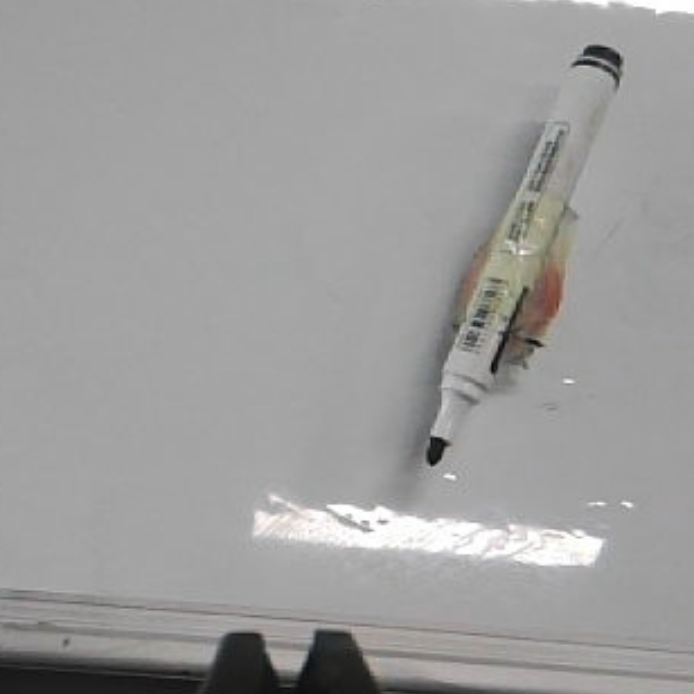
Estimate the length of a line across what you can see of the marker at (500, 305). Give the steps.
Actual size ≈ 13.4 cm
Opposite edges: (428, 462), (616, 55)
Apparent size = √((616 − 428)² + (462 − 55)²) = 448 px
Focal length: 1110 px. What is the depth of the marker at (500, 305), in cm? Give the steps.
Depth = focal length × actual size ÷ apparent size = 1110 × 13.4 ÷ 448 = 33.2 cm
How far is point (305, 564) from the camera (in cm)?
32.1
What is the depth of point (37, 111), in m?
0.336
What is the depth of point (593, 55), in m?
0.332
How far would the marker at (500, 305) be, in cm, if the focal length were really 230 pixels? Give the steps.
Depth = focal length × actual size ÷ apparent size = 230 × 13.4 ÷ 448 = 6.9 cm
